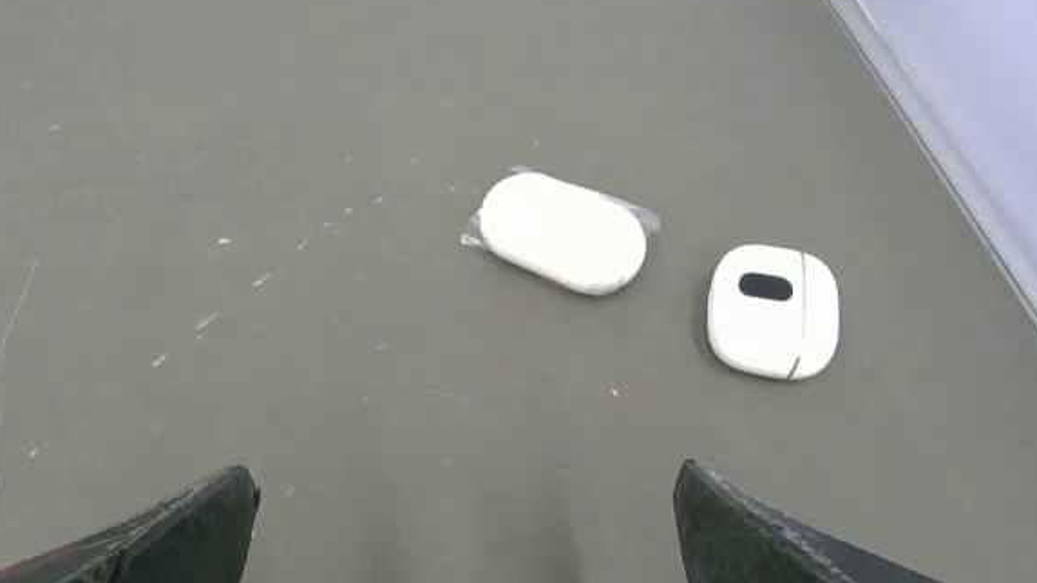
A gripper closing on the white charging case at <775, 310> needs an opening of about 5 cm.
The depth of the white charging case at <775, 310> is 25 cm.
